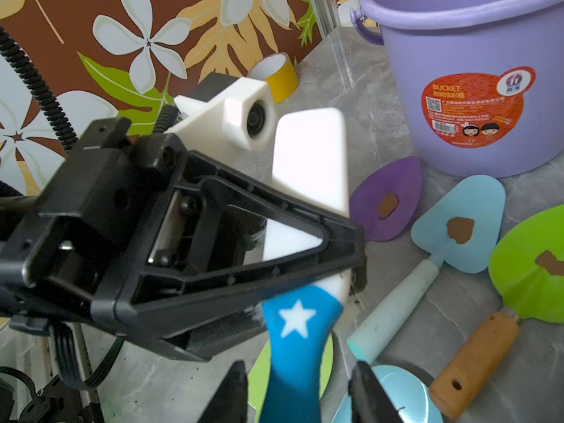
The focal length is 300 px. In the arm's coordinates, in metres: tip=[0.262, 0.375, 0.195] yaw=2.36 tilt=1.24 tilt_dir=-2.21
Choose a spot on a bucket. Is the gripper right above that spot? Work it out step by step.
Bucket: pixel (499, 19)
Going straight down, the gripper lands at: (298, 378)
Offset right in the picture ≈ 0.125 m
Offset up in the picture ≈ 0.169 m
Picture right, in the arm's axes = (cos(yaw), sin(yaw)) = (cos(2.36), sin(2.36)) = (-0.710, 0.704)
Picture up, in the arm's axes = (-sin(yaw), cos(yaw)) = (-0.704, -0.710)
Move = offset right × picture right + offset up × picture up = 0.125 × (-0.710, 0.704) + 0.169 × (-0.704, -0.710) = (-0.208, -0.032) m
New position = tip + move = (0.262, 0.375) + (-0.208, -0.032) = (0.054, 0.343) m
Distance to move = √((-0.208)² + (-0.032)²) = 0.210 m
Lined up (within 0.02 m)? 0.210 ≥ 0.02, so no
